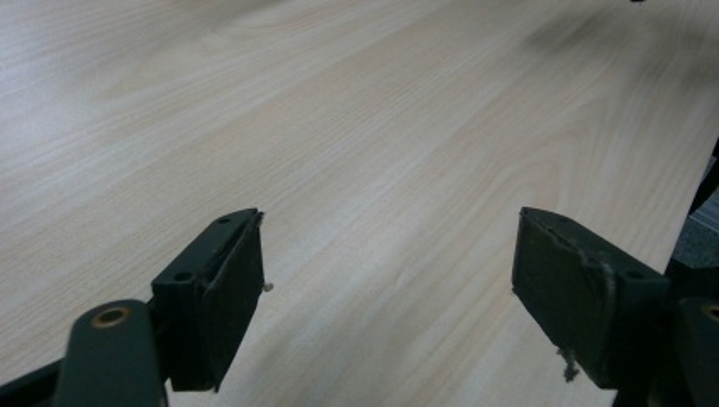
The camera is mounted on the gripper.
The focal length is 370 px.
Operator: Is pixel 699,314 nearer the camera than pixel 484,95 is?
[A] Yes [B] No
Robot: A
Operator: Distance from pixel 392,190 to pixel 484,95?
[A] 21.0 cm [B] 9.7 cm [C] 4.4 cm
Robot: B
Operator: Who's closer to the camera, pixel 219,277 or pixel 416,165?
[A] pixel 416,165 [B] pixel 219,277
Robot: B
